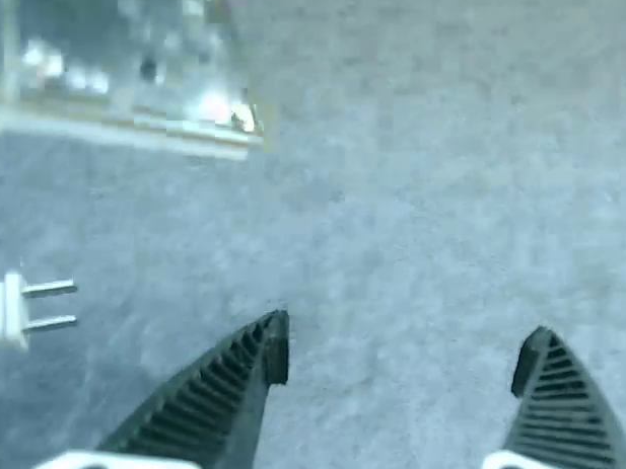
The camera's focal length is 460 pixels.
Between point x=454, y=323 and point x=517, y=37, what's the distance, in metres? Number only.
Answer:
0.188
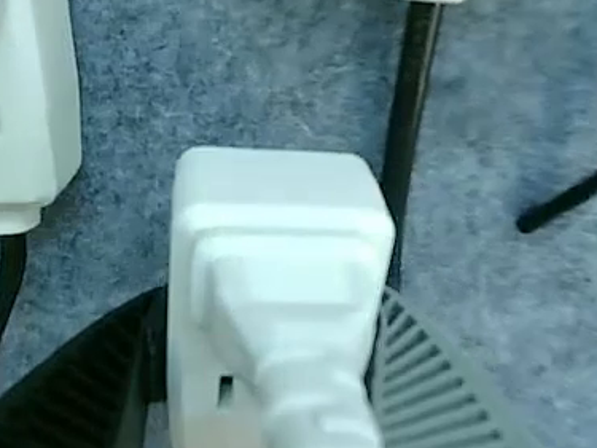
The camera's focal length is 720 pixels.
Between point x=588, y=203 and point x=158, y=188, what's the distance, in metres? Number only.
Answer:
0.082
